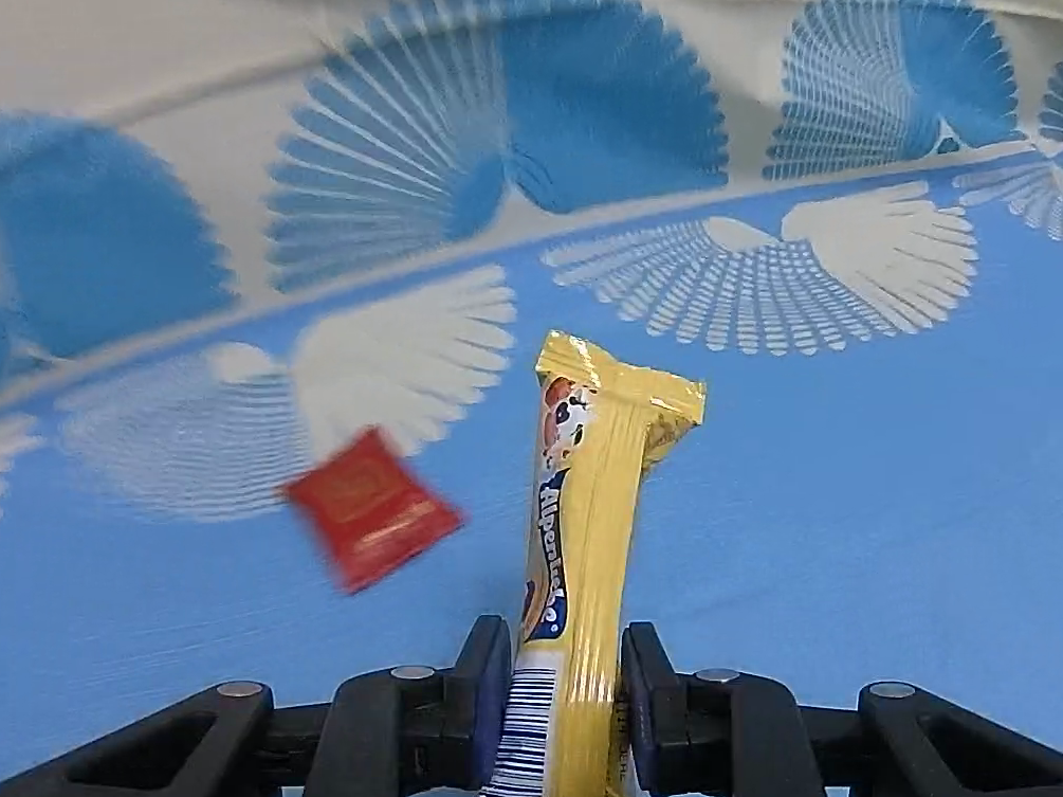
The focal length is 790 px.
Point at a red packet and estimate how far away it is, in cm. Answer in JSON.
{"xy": [365, 505], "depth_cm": 31.1}
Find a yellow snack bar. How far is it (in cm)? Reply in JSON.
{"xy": [560, 792], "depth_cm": 10.7}
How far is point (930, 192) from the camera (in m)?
0.465
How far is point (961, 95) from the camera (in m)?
0.472
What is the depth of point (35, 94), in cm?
31.4
